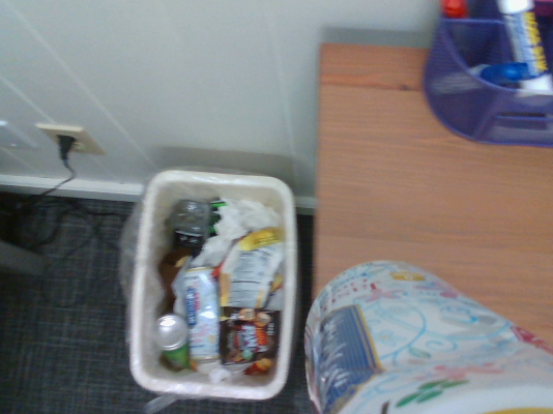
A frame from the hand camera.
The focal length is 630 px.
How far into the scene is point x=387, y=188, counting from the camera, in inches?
20.6 inches
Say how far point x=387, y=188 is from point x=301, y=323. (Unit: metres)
0.668 metres
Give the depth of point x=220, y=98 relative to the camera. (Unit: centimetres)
79.0 centimetres
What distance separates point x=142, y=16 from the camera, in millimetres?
621 millimetres
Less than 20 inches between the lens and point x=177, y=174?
No
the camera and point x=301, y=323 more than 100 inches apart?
No
